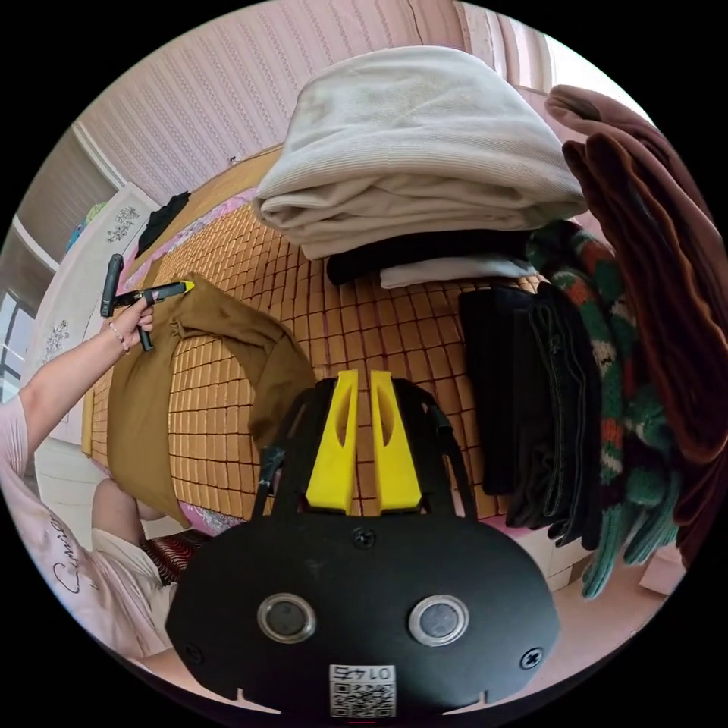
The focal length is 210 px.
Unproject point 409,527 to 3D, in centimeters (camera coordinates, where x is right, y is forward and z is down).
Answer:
(1.2, 4.5, 4.0)

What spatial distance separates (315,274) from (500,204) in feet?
0.971

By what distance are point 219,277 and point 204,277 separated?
3.25 inches

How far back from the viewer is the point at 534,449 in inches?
5.96

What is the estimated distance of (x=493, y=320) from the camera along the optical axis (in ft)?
0.700

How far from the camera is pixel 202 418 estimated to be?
0.974 ft

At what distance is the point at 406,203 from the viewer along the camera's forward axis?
0.512ft

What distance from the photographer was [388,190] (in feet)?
0.474

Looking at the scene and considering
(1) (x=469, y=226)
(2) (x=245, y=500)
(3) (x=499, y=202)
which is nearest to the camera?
(3) (x=499, y=202)

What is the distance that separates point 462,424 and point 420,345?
0.110m

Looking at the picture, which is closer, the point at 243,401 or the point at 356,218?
the point at 356,218

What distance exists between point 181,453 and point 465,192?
54.1 cm

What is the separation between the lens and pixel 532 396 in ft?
0.556

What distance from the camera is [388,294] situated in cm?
29.7

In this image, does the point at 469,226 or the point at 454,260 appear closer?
the point at 469,226

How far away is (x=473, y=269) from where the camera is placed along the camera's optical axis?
0.835ft

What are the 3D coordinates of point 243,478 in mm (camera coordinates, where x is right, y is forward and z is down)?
(-177, 254, 156)

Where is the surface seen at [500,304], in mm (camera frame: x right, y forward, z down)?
(163, 218, -79)

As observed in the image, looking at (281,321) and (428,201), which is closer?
(428,201)

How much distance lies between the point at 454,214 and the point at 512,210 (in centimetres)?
5.7

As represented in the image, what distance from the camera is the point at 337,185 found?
138mm

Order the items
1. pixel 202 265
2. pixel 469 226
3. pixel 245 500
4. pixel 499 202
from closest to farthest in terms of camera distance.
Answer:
pixel 499 202 → pixel 469 226 → pixel 245 500 → pixel 202 265

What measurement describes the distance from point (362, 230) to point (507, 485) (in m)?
0.297
